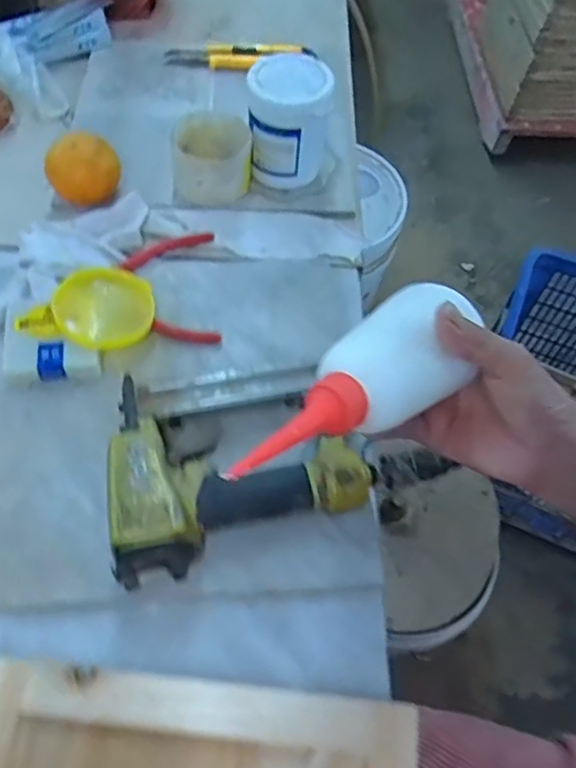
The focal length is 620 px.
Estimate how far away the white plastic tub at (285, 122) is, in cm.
59.8
